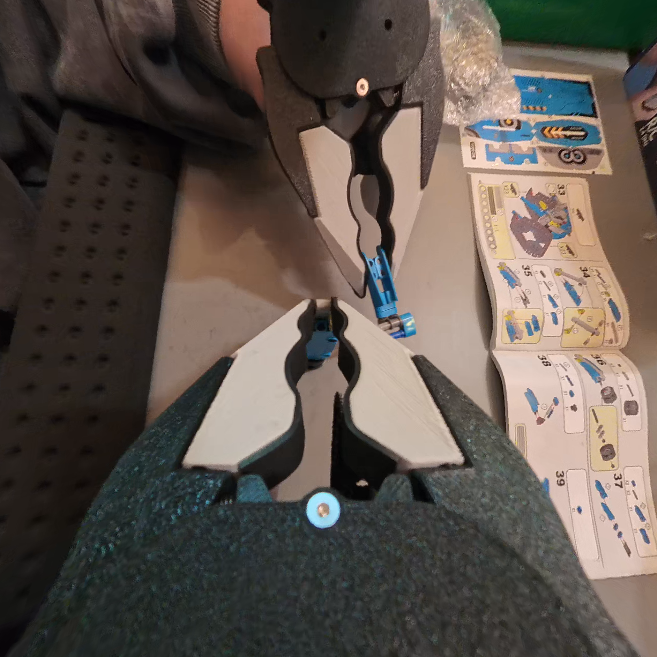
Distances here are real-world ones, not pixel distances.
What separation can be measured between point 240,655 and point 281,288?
0.233 metres

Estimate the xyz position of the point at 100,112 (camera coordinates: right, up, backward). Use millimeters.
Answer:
(-201, 190, -246)

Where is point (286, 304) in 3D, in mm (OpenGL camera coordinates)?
(-38, 22, -251)

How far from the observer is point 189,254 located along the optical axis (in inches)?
9.88

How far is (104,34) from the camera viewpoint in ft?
0.662

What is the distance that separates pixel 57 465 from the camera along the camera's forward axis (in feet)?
0.627

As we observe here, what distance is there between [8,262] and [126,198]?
116mm

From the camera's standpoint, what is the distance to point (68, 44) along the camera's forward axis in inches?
8.28

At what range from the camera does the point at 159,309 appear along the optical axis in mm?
238

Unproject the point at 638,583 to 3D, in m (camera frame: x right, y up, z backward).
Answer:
(0.253, -0.209, -0.232)

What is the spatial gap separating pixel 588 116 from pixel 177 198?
455mm

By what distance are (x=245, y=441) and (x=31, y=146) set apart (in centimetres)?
39.1

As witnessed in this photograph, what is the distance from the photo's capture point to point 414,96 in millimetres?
145

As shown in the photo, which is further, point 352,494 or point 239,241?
point 239,241

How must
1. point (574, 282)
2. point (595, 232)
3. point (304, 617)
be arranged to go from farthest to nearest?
point (595, 232) → point (574, 282) → point (304, 617)

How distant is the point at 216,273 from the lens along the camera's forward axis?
250mm

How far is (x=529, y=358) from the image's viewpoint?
0.255 meters

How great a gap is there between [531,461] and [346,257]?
232 millimetres

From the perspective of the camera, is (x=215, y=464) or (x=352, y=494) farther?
(x=352, y=494)

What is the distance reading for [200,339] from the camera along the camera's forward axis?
237 millimetres

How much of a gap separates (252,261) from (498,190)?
0.849 ft

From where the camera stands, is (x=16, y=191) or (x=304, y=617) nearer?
(x=304, y=617)

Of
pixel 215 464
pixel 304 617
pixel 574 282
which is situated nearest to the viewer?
pixel 304 617
